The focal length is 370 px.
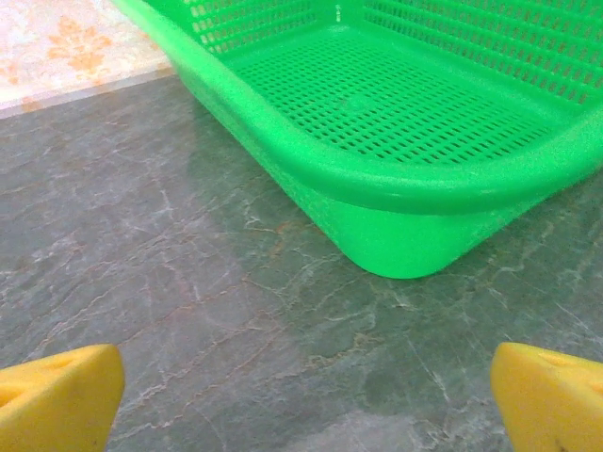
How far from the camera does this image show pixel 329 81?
1.087ft

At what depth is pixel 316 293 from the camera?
0.617ft

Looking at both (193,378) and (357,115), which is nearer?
(193,378)

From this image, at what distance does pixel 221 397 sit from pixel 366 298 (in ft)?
0.264

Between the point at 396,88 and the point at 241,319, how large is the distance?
23.3 cm

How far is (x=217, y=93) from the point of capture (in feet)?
0.474

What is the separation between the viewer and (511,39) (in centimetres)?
27.4

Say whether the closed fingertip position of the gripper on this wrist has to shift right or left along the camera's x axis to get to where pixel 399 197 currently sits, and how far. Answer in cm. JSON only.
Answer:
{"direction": "right", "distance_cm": 2.4}

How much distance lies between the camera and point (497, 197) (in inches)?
3.73

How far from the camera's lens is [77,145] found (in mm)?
310

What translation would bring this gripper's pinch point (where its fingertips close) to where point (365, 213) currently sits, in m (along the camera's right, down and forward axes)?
(0.020, -0.038, 0.030)

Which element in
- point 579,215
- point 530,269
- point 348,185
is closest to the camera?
point 348,185

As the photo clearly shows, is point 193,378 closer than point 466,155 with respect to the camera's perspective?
Yes

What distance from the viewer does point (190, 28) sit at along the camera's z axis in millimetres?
339

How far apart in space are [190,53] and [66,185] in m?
0.171

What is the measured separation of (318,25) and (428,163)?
0.814 feet

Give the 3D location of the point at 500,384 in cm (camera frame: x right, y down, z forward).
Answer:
(4.8, 4.0, 9.1)

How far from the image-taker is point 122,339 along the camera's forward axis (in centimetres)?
18.1

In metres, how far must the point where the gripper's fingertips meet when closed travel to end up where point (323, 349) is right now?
0.078

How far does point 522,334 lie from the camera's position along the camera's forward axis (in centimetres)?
16.3

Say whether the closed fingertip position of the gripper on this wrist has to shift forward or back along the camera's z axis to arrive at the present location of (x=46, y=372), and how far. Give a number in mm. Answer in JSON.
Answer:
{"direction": "back", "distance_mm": 18}

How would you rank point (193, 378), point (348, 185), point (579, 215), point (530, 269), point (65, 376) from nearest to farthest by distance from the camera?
point (65, 376) → point (348, 185) → point (193, 378) → point (530, 269) → point (579, 215)

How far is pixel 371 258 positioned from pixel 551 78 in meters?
0.209

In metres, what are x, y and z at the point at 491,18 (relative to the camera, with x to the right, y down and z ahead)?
(0.143, -0.158, 0.281)

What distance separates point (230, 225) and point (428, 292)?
121 mm

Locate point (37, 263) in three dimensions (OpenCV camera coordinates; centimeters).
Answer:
(-16.3, 2.4, 22.2)

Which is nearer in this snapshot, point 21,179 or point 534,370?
point 534,370
